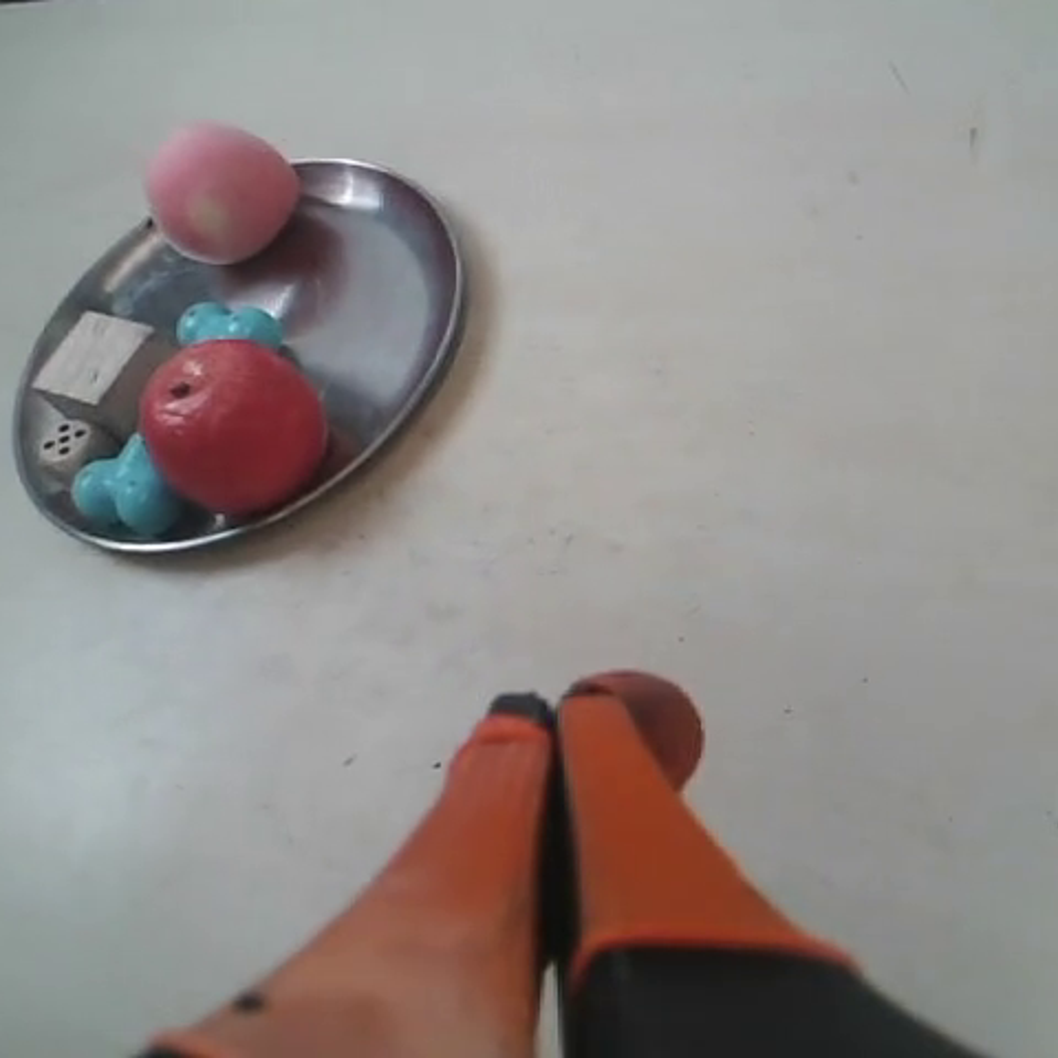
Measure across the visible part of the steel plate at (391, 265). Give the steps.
Actual span ≈ 26.1 cm
Edges: (13, 446), (465, 276)
Apparent span = √((465 − 13)² + (446 − 276)²) = 483 px
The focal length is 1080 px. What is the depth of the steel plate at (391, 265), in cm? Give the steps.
Depth = focal length × actual span / apparent span = 1080 × 26.1 / 483 = 58.4 cm
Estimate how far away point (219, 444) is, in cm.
48.3
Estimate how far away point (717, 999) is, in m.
0.064
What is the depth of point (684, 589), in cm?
44.1
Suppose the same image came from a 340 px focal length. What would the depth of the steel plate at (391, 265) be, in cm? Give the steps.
Depth = focal length × actual span / apparent span = 340 × 26.1 / 483 = 18.4 cm
